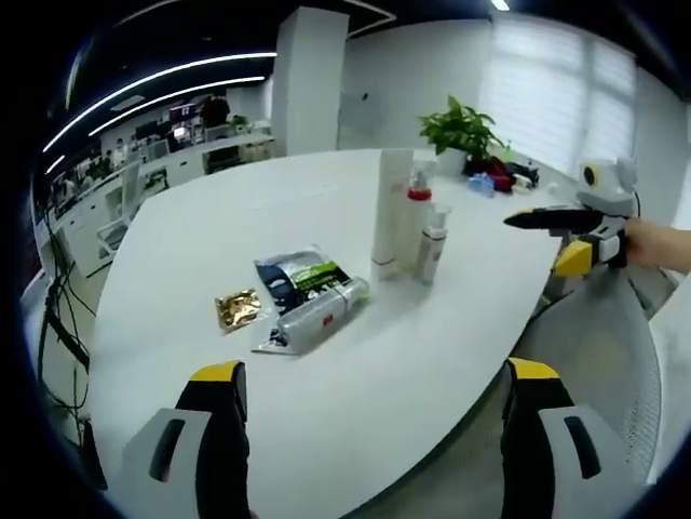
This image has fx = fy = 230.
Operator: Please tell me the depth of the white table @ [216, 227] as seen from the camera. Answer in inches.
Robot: 17.0 in
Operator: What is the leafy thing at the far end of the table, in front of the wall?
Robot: It is a green potted plant.
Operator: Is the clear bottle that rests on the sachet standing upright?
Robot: No, that bottle is lying on its side.
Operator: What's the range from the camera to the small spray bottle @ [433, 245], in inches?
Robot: 11.7 in
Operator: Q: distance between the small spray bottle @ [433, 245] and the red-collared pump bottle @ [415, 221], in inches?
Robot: 1.8 in
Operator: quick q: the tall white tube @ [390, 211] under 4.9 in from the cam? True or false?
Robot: False
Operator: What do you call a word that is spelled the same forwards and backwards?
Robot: It is called a palindrome.
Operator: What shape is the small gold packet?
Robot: The gold packet is roughly square.
